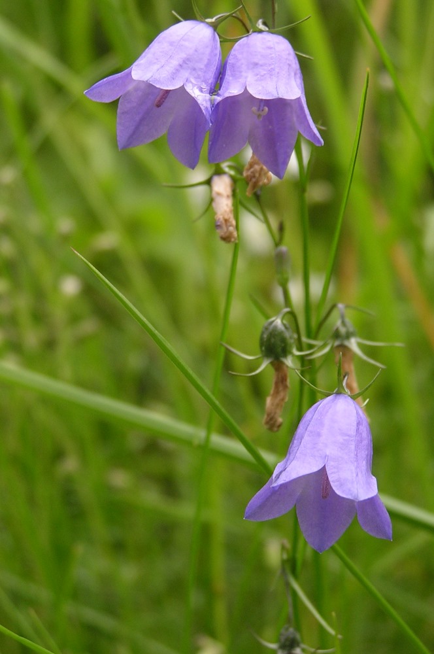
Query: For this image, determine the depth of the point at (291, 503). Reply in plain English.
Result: I'd say 0.149 meters.
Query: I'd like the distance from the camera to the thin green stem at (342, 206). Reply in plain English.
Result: I'd estimate 0.152 meters.
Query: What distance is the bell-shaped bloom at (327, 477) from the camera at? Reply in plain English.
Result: Roughly 0.152 meters from the viewpoint.
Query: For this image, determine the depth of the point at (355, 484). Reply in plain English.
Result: Roughly 0.141 meters from the viewpoint.
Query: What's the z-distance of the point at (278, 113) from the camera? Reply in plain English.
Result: 0.154 meters or so.
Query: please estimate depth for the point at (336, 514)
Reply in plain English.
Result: The depth is 0.151 meters.
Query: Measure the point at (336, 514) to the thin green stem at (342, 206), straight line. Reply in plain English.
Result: My estimate is 0.040 meters.
